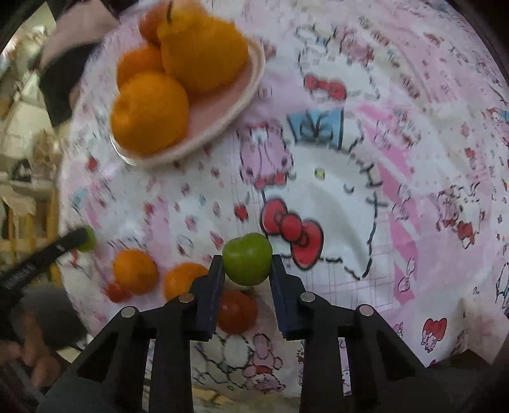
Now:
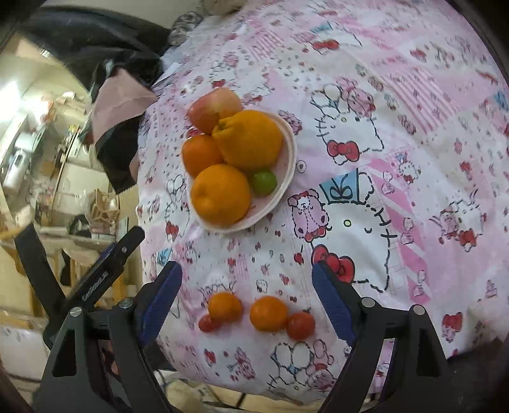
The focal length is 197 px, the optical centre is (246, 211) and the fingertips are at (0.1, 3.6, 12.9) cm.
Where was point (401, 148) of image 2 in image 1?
[401, 106]
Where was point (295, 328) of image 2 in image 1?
[229, 314]
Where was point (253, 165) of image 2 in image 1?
[201, 81]
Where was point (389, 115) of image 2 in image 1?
[389, 70]
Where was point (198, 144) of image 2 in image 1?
[138, 53]
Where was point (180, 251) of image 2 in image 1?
[94, 191]
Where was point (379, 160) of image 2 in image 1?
[373, 108]
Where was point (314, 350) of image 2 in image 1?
[254, 346]
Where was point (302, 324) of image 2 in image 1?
[239, 310]
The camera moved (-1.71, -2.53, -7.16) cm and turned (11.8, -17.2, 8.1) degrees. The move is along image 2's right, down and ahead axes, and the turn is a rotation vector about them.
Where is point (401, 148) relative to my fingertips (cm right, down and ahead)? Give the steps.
In image 1: (401, 106)
Lens distortion: noticeable, but triangulation still works here
Corrected for the turn = (401, 106) rotated by (-11.8, 17.2, -8.1) degrees = (481, 100)
Disparity in x = 481 - 401 = 80 px
Pixels from centre = 481 - 246 = 235 px
Depth = (focal length · move right - pixels from centre · move ahead) / disparity = (197 · (-1.71) - 235 · (-7.16)) / 80 = (-336.87 - (-1682.6)) / 80 = 1345.73 / 80 = 16.8 cm
Right of the camera ≈ 18.3 cm
Down from the camera ≈ -7.3 cm
From the fingertips = (right, down, depth) - fingertips = (18.3, -7.3, 16.8) - (0.1, 3.6, 12.9) = (18.2, -10.9, 3.9) cm
Is that point where the fingertips would close? no
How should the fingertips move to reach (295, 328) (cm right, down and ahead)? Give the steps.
In image 1: (229, 314)
Lens distortion: too large to triangulate
Depth ≈ 17.5 cm
Right of the camera ≈ 5.2 cm
Down from the camera ≈ 12.3 cm
From the fingertips = (right, down, depth) - fingertips = (5.2, 12.3, 17.5) - (0.1, 3.6, 12.9) = (5.1, 8.7, 4.6) cm
Is that point where the fingertips would close? no
